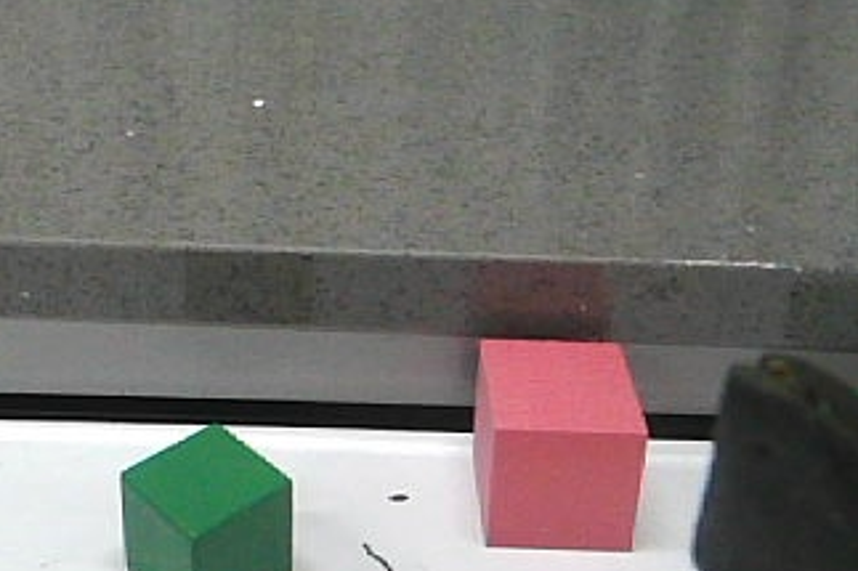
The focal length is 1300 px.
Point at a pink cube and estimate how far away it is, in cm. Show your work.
Pixel: (556, 426)
Edge pixels: (556, 545), (563, 343)
Size in the image = sqrt((563 - 556)**2 + (545 - 343)**2) = 202 px
Real size ~ 8.1 cm
Depth = focal length * real size / size in the image = 1300 * 8.1 / 202 = 52.1 cm
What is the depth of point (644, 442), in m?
0.505
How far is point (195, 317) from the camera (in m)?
0.579
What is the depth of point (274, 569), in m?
0.503
